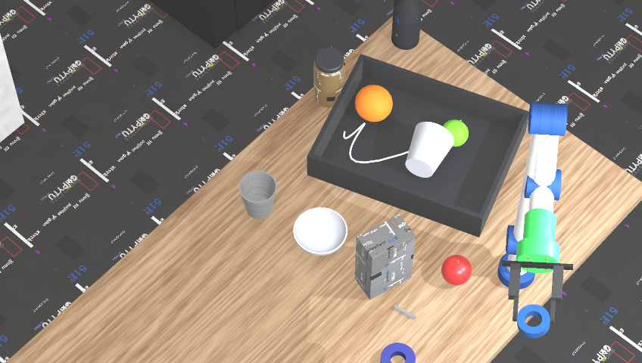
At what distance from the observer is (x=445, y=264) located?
3.269m

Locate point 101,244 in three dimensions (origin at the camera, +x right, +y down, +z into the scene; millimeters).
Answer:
(-614, 177, 4408)

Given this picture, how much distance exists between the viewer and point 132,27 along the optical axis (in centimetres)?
482.4

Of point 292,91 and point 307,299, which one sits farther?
point 292,91

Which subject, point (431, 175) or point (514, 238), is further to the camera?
point (431, 175)

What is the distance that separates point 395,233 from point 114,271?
608 millimetres

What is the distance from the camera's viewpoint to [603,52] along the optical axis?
4.776 metres

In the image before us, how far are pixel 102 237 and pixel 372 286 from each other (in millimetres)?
1387

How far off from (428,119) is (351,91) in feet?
0.603

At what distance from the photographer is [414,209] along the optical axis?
3377mm

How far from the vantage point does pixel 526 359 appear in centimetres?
421.8

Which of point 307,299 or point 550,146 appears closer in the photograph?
point 550,146

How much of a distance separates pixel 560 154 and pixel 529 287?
1.138 ft

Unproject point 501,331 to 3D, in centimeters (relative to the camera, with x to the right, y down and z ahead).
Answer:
(37.1, 30.9, 324.0)

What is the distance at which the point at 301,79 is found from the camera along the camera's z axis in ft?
15.485

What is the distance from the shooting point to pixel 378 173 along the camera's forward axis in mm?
3446

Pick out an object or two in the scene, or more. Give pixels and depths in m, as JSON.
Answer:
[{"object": "cup", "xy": [428, 148], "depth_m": 3.382}]

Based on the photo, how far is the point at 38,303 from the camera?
430.7 centimetres
